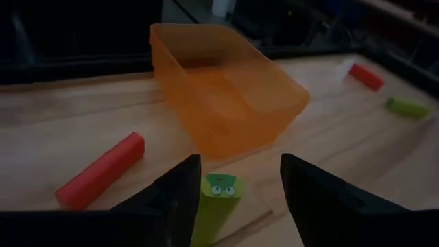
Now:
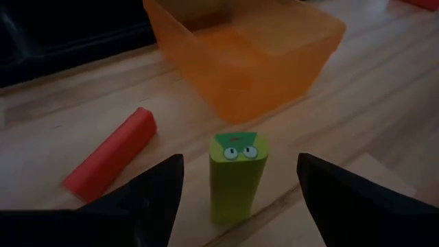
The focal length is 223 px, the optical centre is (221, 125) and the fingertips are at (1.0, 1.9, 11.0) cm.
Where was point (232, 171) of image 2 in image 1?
[215, 204]
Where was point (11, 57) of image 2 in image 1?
[12, 59]
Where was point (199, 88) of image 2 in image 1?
[185, 123]
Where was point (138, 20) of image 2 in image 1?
[138, 49]
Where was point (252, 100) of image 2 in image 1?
[230, 143]
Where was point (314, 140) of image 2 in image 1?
[274, 184]
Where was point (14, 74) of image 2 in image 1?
[11, 76]
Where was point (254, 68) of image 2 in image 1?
[237, 121]
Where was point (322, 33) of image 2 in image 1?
[292, 98]
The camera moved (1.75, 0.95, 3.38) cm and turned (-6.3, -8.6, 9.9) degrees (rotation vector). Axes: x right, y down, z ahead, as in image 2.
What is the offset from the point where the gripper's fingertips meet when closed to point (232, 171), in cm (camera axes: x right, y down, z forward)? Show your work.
Same point in image 1: (215, 204)
Lens distortion: small
Without the rotation = (215, 204) rotated by (6.3, 8.6, -9.9) degrees = (260, 175)
Parallax in x = 260 − 232 = 28 px
Pixels from centre = 260 − 221 = 39 px
Depth = (focal length × move right − pixels from centre × move ahead) ÷ parallax = (223 × 1.75 − 39 × 3.38) ÷ 28 = (390.25 − 131.82) ÷ 28 = 258.43 ÷ 28 = 9.2 cm
Right of the camera = (x − centre x) × depth ÷ focal length = (232 − 221) × 9.2 ÷ 223 = 0.5 cm
Down from the camera = (y − centre y) × depth ÷ focal length = (171 − 125) × 9.2 ÷ 223 = 1.9 cm
Offset = (right, down, depth) − fingertips = (0.5, 1.9, 9.2) − (1.0, 1.9, 11.0) = (-0.5, 0.0, -1.8) cm
Would the fingertips close on that exact spot? yes
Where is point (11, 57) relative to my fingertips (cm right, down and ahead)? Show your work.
Same point in image 1: (12, 59)
Lens distortion: small
Without the rotation = (12, 59) rotated by (6.3, 8.6, -9.9) degrees = (54, 73)
Parallax in x = 54 − 11 = 43 px
Pixels from centre = 54 − 221 = -167 px
Depth = (focal length × move right − pixels from centre × move ahead) ÷ parallax = (223 × 1.75 − (-167) × 3.38) ÷ 43 = (390.25 − (-564.46)) ÷ 43 = 954.71 ÷ 43 = 22.2 cm
Right of the camera ≈ -21.2 cm
Down from the camera ≈ -6.9 cm
Offset = (right, down, depth) − fingertips = (-21.2, -6.9, 22.2) − (1.0, 1.9, 11.0) = (-22.2, -8.8, 11.2) cm
Would the fingertips close on that exact spot? no
